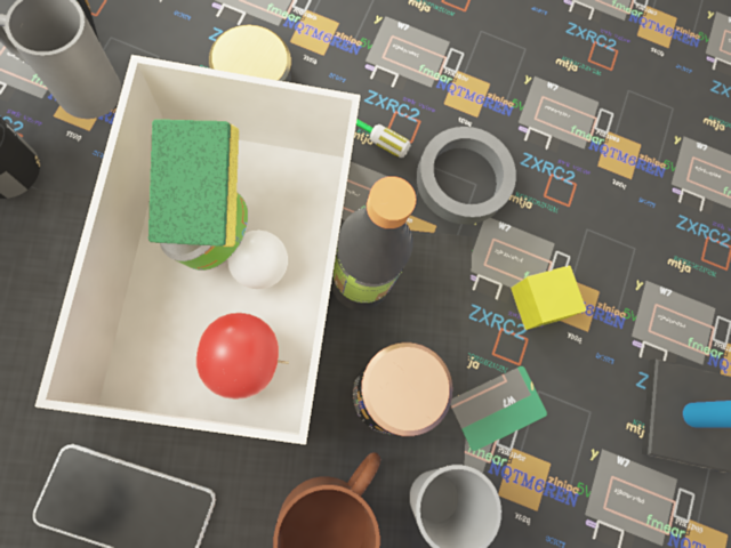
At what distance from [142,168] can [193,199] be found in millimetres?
112

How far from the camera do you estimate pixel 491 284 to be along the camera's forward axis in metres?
0.620

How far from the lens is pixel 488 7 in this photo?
706 millimetres

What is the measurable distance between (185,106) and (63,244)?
0.183 meters

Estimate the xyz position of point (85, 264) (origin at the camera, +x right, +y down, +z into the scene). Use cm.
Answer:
(-22.3, -0.8, 46.9)

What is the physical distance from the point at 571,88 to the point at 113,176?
50.9cm

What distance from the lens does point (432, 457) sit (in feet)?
1.870

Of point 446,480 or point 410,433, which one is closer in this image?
point 410,433

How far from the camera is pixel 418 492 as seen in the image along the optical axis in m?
0.481

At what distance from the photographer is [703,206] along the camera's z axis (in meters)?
0.668

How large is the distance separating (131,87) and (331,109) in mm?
174

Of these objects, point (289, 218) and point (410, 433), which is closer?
point (410, 433)

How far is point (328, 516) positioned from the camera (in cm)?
54.4

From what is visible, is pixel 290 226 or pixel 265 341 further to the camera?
pixel 290 226

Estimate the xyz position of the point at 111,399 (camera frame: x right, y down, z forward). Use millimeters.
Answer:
(-237, 117, 551)

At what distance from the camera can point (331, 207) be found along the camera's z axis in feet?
2.034

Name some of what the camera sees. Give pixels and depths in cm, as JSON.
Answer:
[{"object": "cup", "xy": [456, 507], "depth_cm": 55.7}, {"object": "phone", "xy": [121, 502], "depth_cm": 52.6}, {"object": "sponge", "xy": [193, 183], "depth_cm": 48.9}]

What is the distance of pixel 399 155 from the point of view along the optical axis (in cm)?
63.4
